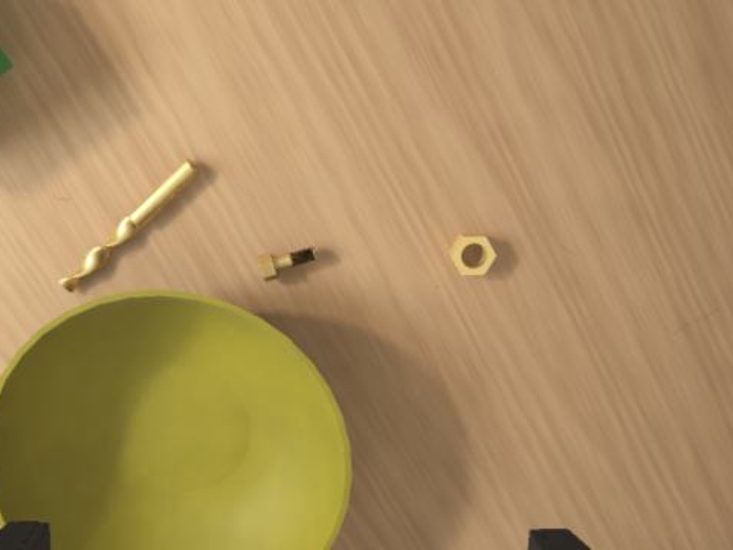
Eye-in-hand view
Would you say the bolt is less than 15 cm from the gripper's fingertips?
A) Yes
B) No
B) No
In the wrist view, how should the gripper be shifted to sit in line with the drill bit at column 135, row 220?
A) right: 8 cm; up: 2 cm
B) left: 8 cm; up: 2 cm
B) left: 8 cm; up: 2 cm
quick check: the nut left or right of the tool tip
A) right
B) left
A) right
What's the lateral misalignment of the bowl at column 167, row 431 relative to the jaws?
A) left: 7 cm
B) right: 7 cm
A) left: 7 cm
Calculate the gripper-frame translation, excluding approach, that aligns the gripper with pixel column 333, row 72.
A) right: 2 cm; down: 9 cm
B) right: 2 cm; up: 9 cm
B) right: 2 cm; up: 9 cm
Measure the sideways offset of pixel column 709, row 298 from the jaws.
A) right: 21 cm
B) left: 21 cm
A) right: 21 cm
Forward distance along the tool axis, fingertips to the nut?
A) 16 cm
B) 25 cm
B) 25 cm
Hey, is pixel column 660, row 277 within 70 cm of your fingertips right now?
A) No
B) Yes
B) Yes
